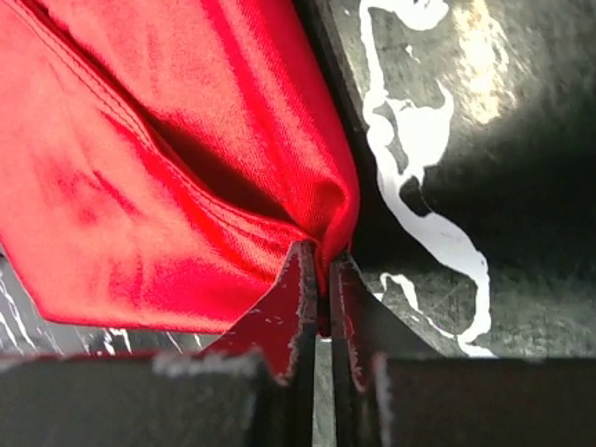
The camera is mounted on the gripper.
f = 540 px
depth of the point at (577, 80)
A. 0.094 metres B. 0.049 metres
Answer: A.
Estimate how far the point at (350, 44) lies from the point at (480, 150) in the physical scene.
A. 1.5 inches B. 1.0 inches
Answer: A.
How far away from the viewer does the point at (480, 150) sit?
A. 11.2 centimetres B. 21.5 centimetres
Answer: A.
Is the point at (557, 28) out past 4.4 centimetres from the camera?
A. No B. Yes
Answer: B.
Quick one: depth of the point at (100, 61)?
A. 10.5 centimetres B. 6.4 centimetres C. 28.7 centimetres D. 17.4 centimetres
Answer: D.
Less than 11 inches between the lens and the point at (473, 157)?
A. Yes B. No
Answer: A.
